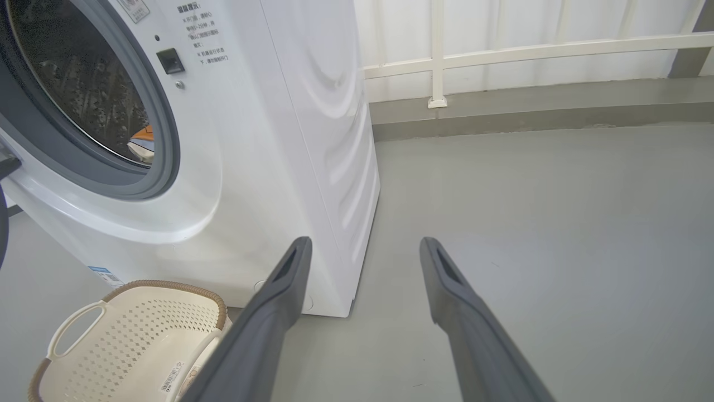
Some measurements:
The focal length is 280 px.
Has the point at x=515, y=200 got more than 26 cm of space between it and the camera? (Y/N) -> Y
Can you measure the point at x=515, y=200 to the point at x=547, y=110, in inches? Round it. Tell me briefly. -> The distance of the point at x=515, y=200 from the point at x=547, y=110 is about 16 in.
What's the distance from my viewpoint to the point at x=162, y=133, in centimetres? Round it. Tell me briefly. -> The camera sees the point at x=162, y=133 at a depth of 31 cm.
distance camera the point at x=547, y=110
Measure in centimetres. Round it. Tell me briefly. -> The z-distance from the camera to the point at x=547, y=110 is 82 cm.
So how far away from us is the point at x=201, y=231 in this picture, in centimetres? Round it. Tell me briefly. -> Along the camera's viewing axis, the point at x=201, y=231 is 38 cm out.
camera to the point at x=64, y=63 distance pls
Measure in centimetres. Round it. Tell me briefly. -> From where the picture was taken, the point at x=64, y=63 is about 44 cm away.
